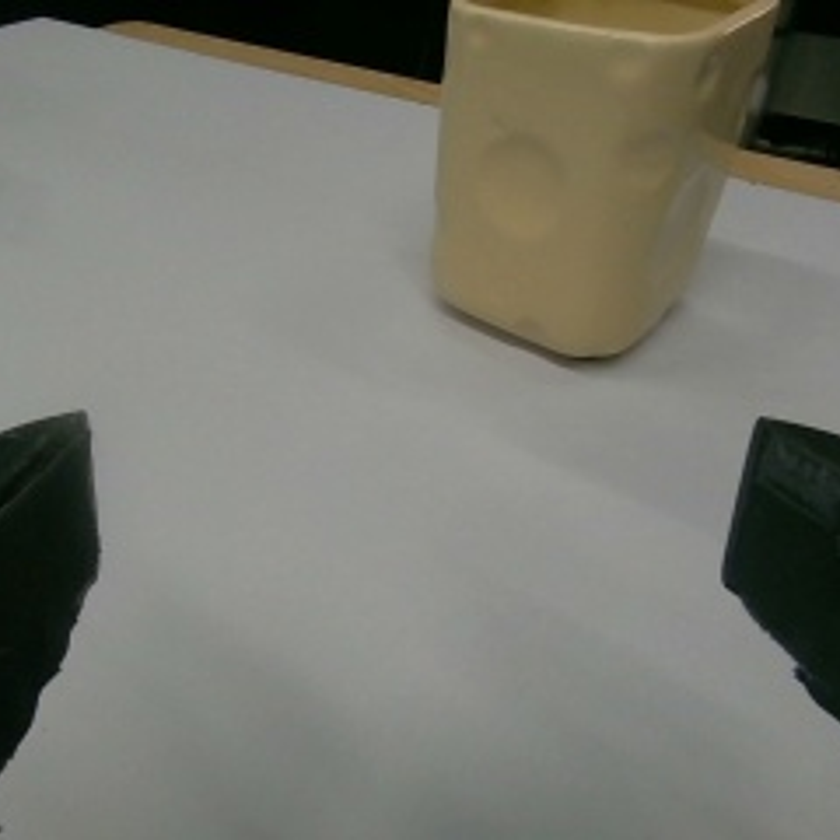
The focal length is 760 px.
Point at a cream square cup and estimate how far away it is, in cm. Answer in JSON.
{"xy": [600, 89], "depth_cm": 20.9}
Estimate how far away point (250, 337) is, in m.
0.291
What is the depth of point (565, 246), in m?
0.241
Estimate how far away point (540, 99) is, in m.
0.221
